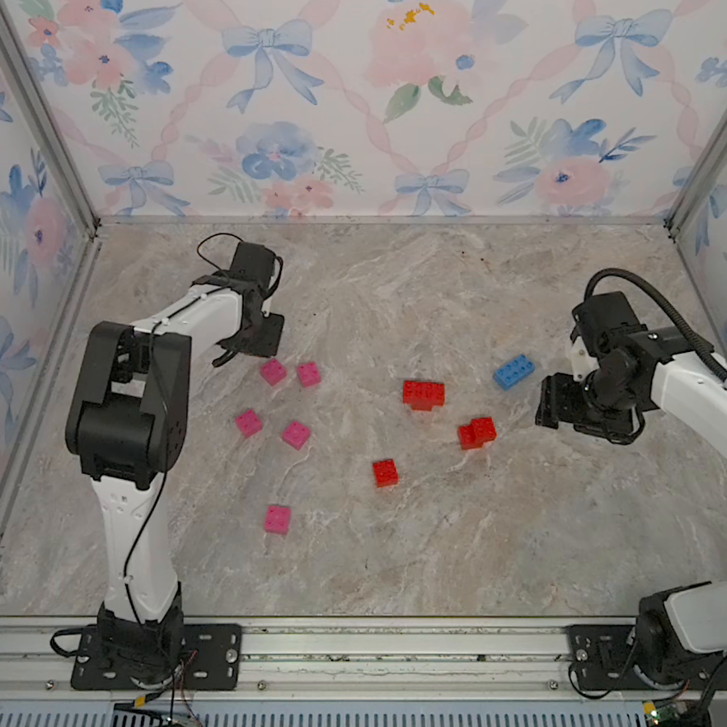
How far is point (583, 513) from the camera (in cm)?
87.6
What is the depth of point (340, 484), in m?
0.90
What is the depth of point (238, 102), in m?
1.06
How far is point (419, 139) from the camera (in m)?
1.12
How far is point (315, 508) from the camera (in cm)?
87.7
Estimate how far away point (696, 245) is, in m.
1.22
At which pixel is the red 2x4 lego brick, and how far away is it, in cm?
(418, 395), 95.1 cm
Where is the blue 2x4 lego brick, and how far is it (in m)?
(513, 372), 0.993 m
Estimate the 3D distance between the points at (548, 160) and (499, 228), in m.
0.16
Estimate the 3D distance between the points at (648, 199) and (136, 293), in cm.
101.7
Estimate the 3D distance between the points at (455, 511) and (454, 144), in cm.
63.9
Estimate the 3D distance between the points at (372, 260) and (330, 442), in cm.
37.5
